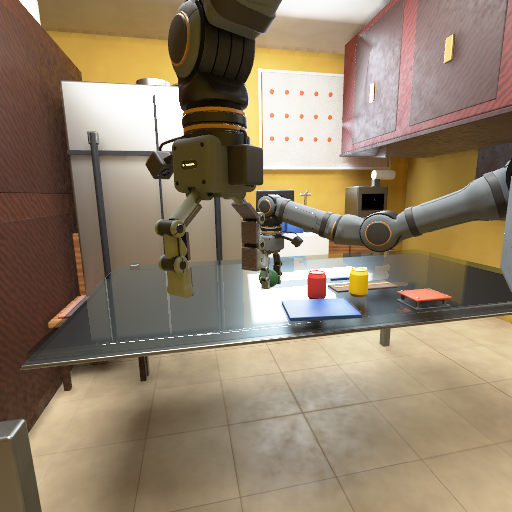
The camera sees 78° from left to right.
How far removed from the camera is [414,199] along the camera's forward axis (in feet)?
12.708

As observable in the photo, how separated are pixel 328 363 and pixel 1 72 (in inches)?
96.65

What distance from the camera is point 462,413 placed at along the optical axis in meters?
1.653

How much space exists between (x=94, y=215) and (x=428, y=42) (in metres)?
2.544

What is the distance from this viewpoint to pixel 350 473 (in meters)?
1.309

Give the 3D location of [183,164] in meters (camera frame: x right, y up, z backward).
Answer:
(-0.067, 0.085, -0.289)

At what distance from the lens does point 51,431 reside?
5.159ft

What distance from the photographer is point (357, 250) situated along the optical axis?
3.485 m

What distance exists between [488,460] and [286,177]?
9.825 ft

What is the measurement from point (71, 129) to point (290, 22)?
2.184m

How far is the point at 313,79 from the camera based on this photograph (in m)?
3.438

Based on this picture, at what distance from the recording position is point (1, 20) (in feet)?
4.979

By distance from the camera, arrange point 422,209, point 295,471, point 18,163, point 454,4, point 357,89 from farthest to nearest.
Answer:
1. point 357,89
2. point 454,4
3. point 18,163
4. point 295,471
5. point 422,209

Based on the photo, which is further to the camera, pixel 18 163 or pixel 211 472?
pixel 18 163

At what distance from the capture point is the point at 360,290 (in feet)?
3.675

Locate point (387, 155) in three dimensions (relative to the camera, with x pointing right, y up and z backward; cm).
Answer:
(141.5, 108.2, -336.3)

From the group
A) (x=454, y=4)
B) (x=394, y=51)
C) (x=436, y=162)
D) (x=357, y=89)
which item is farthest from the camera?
(x=436, y=162)

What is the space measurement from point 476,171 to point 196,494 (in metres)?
3.360

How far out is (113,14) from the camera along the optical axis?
2.692 metres

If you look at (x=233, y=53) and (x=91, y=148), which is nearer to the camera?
(x=233, y=53)

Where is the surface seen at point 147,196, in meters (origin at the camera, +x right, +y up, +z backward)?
(-0.744, 0.408, -2.144)

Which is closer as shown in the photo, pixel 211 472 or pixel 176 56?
pixel 176 56

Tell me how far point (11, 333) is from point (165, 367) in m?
0.952
